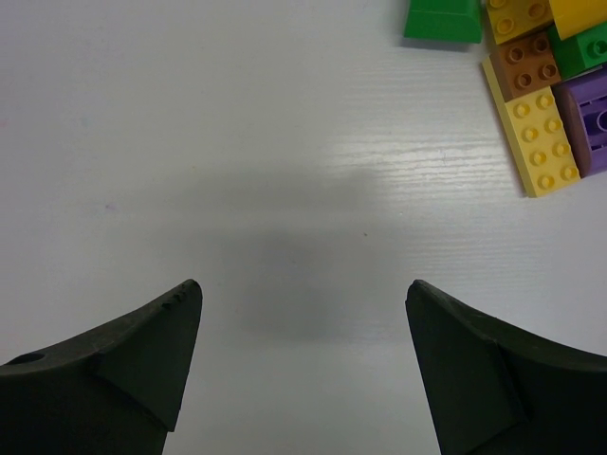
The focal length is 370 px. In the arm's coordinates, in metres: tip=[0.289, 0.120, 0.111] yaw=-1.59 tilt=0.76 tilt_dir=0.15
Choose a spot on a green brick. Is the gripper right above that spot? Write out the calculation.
Green brick: at (432, 19)
Spot straight below the gripper: (330, 245)
Gap right in the image ~ 0.063 m
Gap up in the image ~ 0.140 m
Image right, in the arm's axes = (cos(yaw), sin(yaw)) = (cos(-1.59), sin(-1.59)) = (-0.019, -1.000)
Image up, in the arm's axes = (-sin(yaw), cos(yaw)) = (1.000, -0.019)
Move = gap right * image right + gap up * image up = 0.063 * (-0.019, -1.000) + 0.140 * (1.000, -0.019) = (0.139, -0.066) m
Target = tip + move = (0.289, 0.120) + (0.139, -0.066) = (0.428, 0.054) m
Distance to move = sqrt(0.139**2 + (-0.066)**2) = 0.154 m
Lined up (within 0.02 m)? 0.154 >= 0.02, so no
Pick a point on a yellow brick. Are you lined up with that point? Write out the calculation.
Yellow brick: at (541, 147)
Spot straight below the gripper: (330, 245)
Gap right in the image ~ 0.135 m
Gap up in the image ~ 0.067 m
Image right, in the arm's axes = (cos(yaw), sin(yaw)) = (cos(-1.59), sin(-1.59)) = (-0.019, -1.000)
Image up, in the arm's axes = (-sin(yaw), cos(yaw)) = (1.000, -0.019)
Move = gap right * image right + gap up * image up = 0.135 * (-0.019, -1.000) + 0.067 * (1.000, -0.019) = (0.064, -0.136) m
Target = tip + move = (0.289, 0.120) + (0.064, -0.136) = (0.353, -0.016) m
Distance to move = sqrt(0.064**2 + (-0.136)**2) = 0.150 m
Lined up (within 0.02 m)? 0.150 >= 0.02, so no
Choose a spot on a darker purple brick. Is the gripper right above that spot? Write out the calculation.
Darker purple brick: at (580, 95)
Spot straight below the gripper: (330, 245)
Gap right in the image ~ 0.152 m
Gap up in the image ~ 0.096 m
Image right, in the arm's axes = (cos(yaw), sin(yaw)) = (cos(-1.59), sin(-1.59)) = (-0.019, -1.000)
Image up, in the arm's axes = (-sin(yaw), cos(yaw)) = (1.000, -0.019)
Move = gap right * image right + gap up * image up = 0.152 * (-0.019, -1.000) + 0.096 * (1.000, -0.019) = (0.093, -0.154) m
Target = tip + move = (0.289, 0.120) + (0.093, -0.154) = (0.382, -0.034) m
Distance to move = sqrt(0.093**2 + (-0.154)**2) = 0.180 m
Lined up (within 0.02 m)? 0.180 >= 0.02, so no
